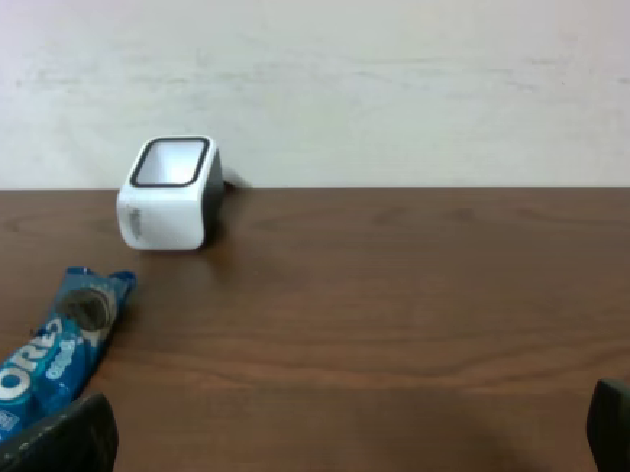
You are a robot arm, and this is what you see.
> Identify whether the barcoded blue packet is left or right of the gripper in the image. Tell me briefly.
Looks like left.
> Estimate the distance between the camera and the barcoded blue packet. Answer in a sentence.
It's 11.8 in away.
